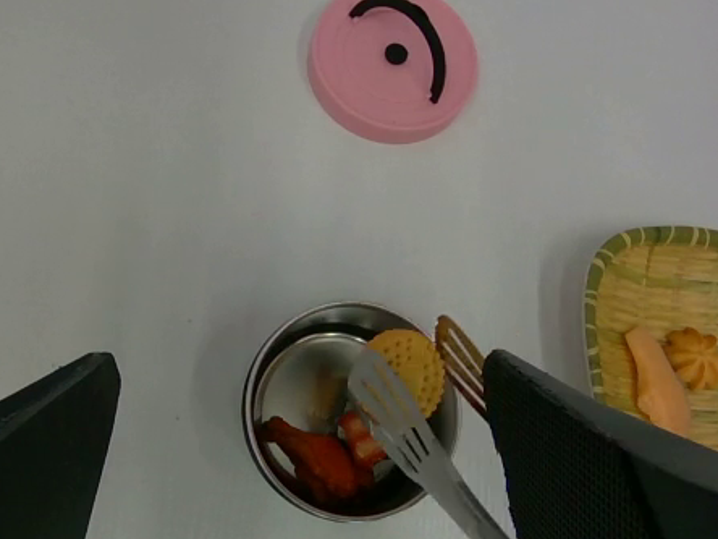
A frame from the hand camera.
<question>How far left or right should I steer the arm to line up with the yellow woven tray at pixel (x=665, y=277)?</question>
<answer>Roughly 255 millimetres right for the yellow woven tray at pixel (x=665, y=277).</answer>
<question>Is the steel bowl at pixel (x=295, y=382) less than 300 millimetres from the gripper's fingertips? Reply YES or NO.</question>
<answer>YES</answer>
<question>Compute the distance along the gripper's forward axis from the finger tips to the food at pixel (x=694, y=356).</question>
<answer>154 millimetres in the pointing direction.</answer>
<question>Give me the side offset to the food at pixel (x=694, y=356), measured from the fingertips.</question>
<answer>266 millimetres right, roughly.</answer>
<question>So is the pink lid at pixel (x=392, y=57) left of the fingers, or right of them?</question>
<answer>Right, as far as I can tell.</answer>
